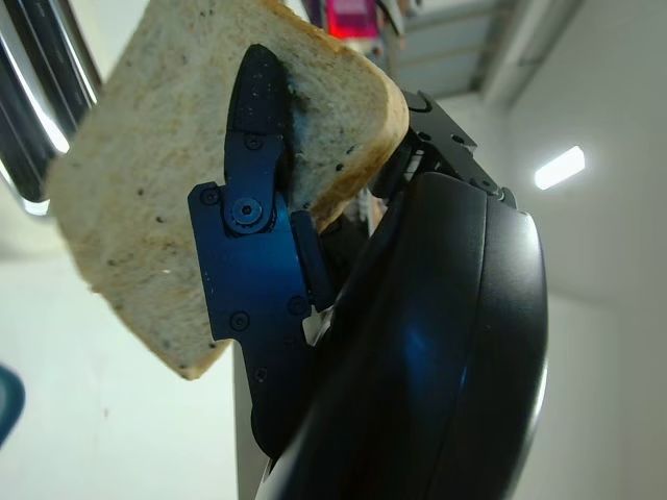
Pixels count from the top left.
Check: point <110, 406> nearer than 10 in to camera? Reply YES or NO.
NO
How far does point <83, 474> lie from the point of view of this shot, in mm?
Point <83, 474> sits about 347 mm away.
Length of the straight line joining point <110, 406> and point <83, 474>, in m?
It comes to 0.073 m.
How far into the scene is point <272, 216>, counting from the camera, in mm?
That's 76 mm.
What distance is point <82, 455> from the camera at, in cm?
Approximately 35.0 cm.
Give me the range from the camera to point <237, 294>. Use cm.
Close to 7.4 cm.
